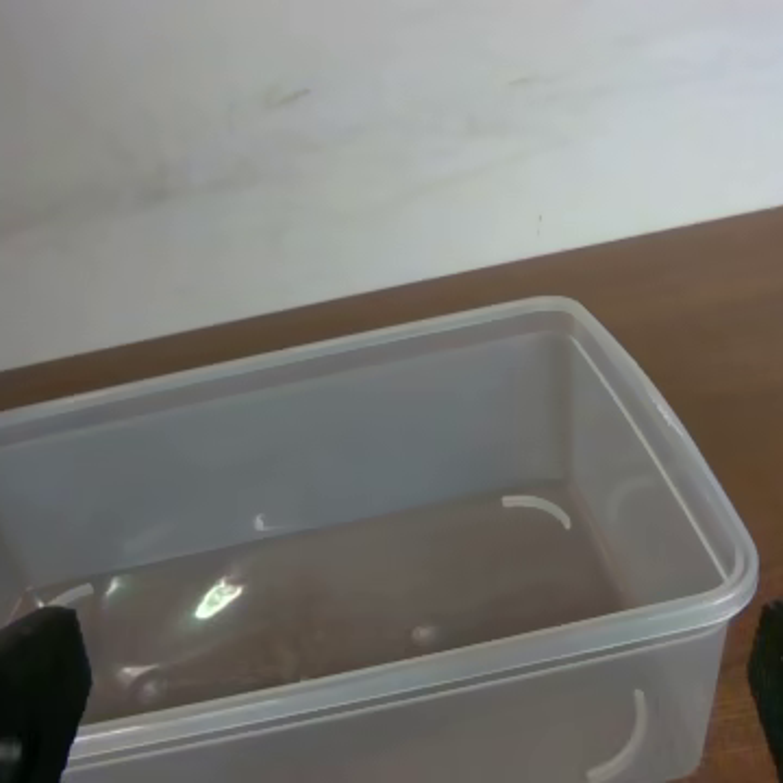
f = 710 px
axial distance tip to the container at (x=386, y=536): 8.6 inches
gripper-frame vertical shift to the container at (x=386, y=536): 5.9 inches down
